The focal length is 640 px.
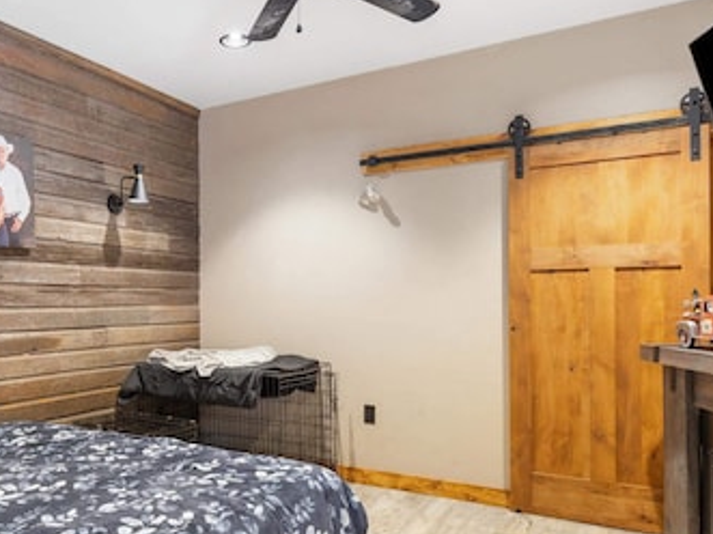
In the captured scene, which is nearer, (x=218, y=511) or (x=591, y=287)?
(x=218, y=511)

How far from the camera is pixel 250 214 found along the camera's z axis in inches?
174

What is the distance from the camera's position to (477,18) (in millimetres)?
3453

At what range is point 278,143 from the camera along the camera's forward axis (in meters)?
4.37

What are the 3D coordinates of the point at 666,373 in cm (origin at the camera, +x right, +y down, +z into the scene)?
(137, 49, 318)

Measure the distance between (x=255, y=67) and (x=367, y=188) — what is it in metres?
1.00

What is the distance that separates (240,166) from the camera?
176 inches

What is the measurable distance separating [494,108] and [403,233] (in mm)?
848

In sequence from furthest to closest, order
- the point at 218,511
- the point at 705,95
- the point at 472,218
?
1. the point at 472,218
2. the point at 705,95
3. the point at 218,511

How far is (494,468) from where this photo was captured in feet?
12.1

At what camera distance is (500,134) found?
3.76 metres

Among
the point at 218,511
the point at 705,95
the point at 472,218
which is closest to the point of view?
the point at 218,511

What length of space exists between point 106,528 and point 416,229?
2.76 meters

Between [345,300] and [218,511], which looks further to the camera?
[345,300]

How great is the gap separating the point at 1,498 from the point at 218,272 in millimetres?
2902

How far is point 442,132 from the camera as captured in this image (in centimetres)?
392

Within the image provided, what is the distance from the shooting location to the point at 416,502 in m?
3.70

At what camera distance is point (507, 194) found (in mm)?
3753

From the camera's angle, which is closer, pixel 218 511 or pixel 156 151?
pixel 218 511

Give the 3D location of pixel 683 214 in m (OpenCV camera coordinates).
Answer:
(1.53, -0.24, 3.41)

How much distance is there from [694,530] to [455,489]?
116 cm

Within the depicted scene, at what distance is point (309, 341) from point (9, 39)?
248cm

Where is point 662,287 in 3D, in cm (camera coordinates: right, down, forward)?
(145, 11, 343)
